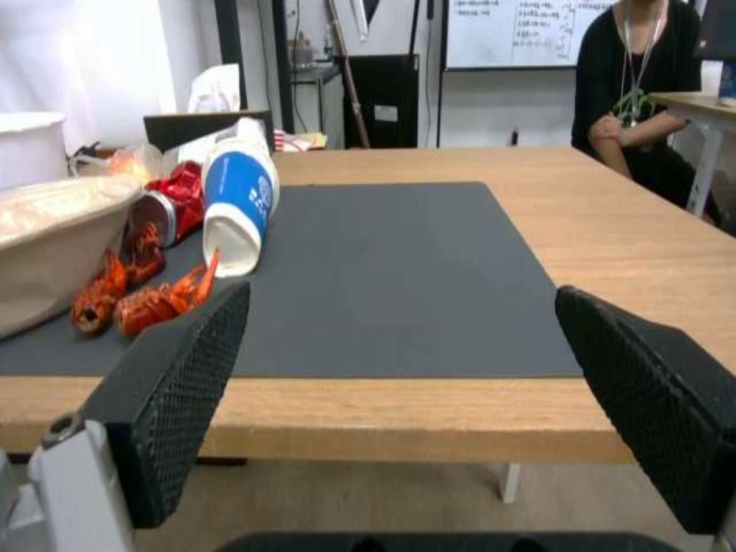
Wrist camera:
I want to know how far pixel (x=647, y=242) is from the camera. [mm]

376 mm

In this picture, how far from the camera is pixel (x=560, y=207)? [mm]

465 mm

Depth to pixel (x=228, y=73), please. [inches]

28.6 in

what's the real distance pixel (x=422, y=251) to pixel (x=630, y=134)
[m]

1.478 m

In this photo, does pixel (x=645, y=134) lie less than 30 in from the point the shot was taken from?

no

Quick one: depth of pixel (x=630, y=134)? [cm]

143.7 cm

